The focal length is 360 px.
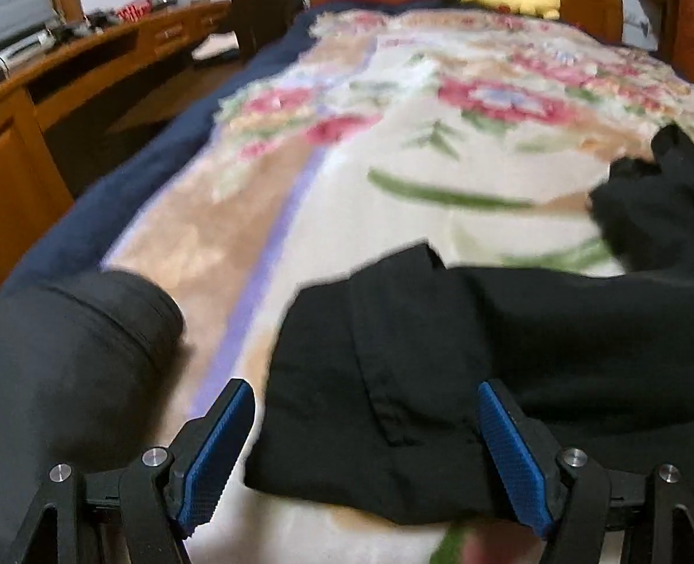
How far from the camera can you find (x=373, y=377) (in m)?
0.13

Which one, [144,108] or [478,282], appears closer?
[478,282]

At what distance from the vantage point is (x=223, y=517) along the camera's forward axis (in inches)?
4.39

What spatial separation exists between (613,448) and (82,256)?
14.24 inches

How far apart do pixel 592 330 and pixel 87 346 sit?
0.611ft

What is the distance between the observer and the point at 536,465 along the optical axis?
2.49 inches

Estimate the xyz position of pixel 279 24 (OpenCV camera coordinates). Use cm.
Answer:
(-21.2, -77.9, 87.7)

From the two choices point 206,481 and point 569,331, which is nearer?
point 206,481

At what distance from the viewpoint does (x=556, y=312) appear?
0.363 ft

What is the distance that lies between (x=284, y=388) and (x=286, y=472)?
0.04 m

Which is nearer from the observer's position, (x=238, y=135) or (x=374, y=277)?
(x=374, y=277)

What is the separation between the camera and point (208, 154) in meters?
0.34

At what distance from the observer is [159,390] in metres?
0.15

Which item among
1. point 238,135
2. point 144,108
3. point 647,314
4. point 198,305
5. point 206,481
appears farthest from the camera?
point 144,108

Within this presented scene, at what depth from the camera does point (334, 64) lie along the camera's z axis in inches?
22.19

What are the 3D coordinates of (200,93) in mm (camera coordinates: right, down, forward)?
(-386, -495, 798)

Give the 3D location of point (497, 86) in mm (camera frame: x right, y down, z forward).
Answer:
(202, -271, 412)

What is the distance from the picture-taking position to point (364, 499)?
4.30 inches

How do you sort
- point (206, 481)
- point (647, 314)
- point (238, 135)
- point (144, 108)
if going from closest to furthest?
point (206, 481) < point (647, 314) < point (238, 135) < point (144, 108)

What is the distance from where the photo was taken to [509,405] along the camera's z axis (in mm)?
88

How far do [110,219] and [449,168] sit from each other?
292mm

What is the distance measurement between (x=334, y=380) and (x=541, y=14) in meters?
1.44

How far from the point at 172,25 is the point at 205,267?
1.28 m
